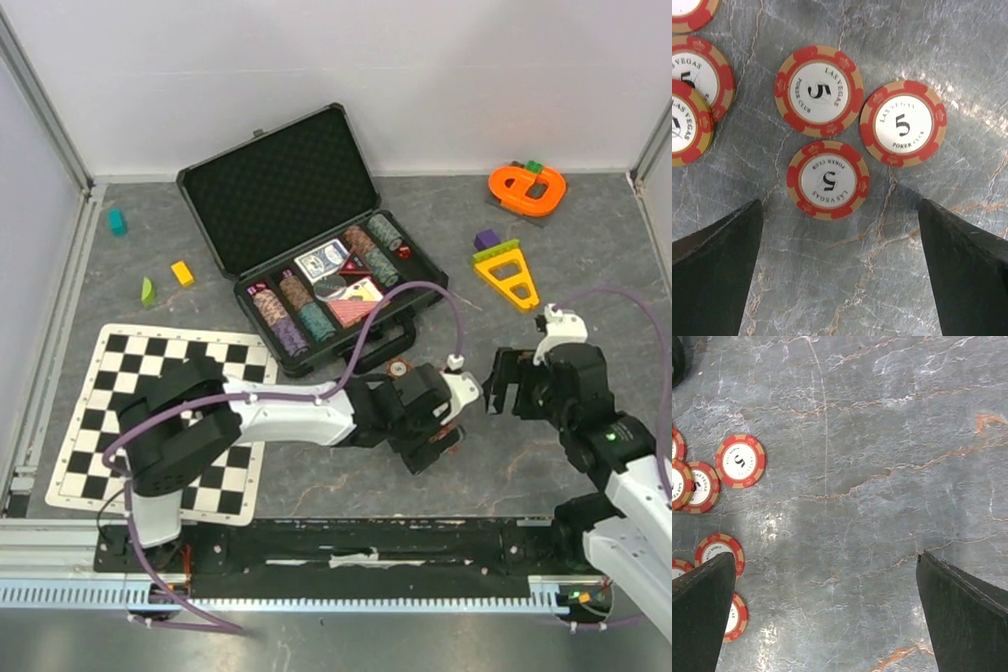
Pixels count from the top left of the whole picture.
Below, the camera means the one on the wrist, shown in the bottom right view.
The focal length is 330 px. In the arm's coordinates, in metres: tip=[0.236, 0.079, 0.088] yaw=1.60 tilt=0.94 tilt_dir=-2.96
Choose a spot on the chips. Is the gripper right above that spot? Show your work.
Chips: at (739, 461)
Where the gripper would land: (850, 549)
Gap right in the picture ≈ -0.080 m
Gap up in the picture ≈ 0.063 m
Picture right, in the arm's axes = (cos(yaw), sin(yaw)) = (cos(1.60), sin(1.60)) = (-0.029, 1.000)
Picture up, in the arm's axes = (-sin(yaw), cos(yaw)) = (-1.000, -0.029)
Move = gap right * picture right + gap up * picture up = -0.080 * (-0.029, 1.000) + 0.063 * (-1.000, -0.029) = (-0.061, -0.082) m
Goal = tip + move = (0.236, 0.079) + (-0.061, -0.082) = (0.175, -0.003) m
Distance to move = sqrt((-0.061)^2 + (-0.082)^2) = 0.102 m
Lined up (within 0.02 m)? 0.102 >= 0.02, so no
